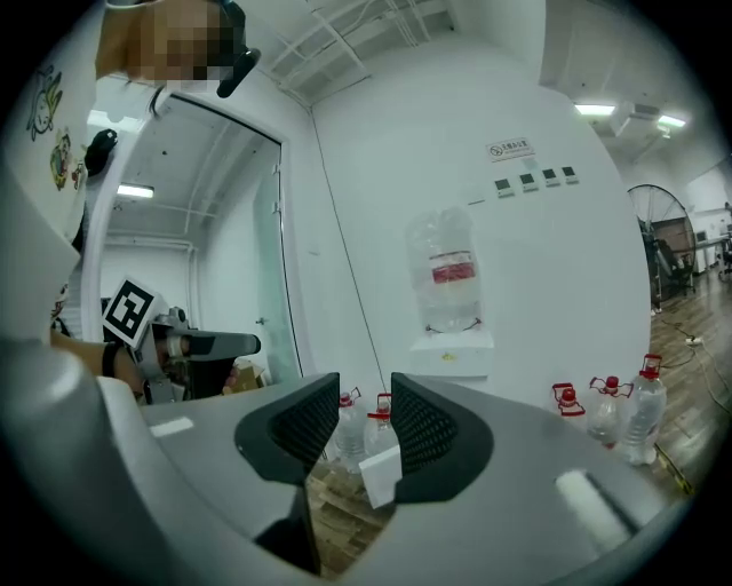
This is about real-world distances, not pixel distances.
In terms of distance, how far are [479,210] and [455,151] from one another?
0.367 metres

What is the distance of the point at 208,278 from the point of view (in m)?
2.752

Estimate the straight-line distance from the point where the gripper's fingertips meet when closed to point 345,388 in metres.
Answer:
1.182

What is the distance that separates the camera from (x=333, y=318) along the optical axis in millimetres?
1134

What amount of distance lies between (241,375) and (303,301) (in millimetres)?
902

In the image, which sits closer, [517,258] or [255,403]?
[255,403]

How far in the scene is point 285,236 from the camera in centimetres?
96.5

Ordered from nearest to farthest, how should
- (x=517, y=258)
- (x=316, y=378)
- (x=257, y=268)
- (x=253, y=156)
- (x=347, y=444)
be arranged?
1. (x=316, y=378)
2. (x=517, y=258)
3. (x=347, y=444)
4. (x=257, y=268)
5. (x=253, y=156)

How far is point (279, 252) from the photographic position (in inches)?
37.65

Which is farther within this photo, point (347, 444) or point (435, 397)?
point (347, 444)

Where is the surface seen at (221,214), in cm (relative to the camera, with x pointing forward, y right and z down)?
(242.7, -256.6, -133.7)

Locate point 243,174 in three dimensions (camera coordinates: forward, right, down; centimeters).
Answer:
(201.1, -184.2, -174.0)

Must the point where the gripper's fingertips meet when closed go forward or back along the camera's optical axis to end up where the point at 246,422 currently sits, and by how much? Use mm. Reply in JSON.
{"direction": "back", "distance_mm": 59}

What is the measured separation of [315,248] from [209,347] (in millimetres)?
1068

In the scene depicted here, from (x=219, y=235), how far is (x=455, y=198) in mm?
3473

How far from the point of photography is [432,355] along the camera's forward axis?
1.841 ft

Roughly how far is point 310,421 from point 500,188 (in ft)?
3.426

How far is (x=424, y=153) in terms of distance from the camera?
31.56 inches

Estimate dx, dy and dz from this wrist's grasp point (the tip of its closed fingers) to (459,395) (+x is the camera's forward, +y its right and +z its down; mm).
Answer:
(-36, 54, -1)

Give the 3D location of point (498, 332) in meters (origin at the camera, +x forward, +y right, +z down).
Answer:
(0.672, 0.620, 0.202)

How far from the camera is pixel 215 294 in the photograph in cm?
248.2

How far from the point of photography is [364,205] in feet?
3.278

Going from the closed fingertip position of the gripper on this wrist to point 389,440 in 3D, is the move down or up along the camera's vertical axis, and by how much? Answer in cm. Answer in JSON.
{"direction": "down", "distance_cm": 64.7}

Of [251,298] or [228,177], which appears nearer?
[251,298]

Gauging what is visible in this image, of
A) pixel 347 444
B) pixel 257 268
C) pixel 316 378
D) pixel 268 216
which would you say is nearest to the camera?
pixel 316 378

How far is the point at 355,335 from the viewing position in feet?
3.453

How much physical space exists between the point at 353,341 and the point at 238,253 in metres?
1.935
